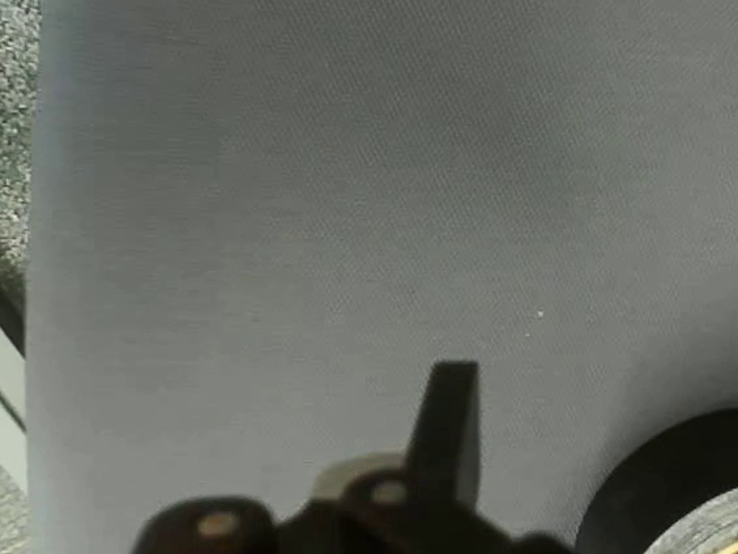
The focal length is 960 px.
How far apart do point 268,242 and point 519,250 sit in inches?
3.08

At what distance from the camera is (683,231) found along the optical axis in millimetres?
303

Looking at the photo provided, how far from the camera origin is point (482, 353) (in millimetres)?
320

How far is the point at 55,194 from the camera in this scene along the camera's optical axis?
309mm

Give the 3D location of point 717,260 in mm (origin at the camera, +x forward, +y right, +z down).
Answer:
(307, 116, -5)

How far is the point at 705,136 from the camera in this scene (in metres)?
0.292

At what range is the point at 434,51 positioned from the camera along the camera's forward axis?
287mm

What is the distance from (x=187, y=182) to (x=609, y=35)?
0.441 ft

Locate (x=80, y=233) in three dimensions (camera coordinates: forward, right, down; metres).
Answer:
(0.311, -0.084, -0.013)

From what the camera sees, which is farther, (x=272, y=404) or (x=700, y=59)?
(x=272, y=404)

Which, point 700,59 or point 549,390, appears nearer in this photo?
point 700,59

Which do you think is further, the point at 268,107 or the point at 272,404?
the point at 272,404

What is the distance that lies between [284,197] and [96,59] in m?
0.064

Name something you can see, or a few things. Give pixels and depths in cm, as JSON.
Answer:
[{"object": "tape", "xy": [711, 471], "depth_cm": 30.1}]

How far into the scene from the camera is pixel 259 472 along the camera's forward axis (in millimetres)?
335

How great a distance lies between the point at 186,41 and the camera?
0.290 m

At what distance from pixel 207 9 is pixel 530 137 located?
10.1 centimetres

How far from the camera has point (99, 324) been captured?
319 mm
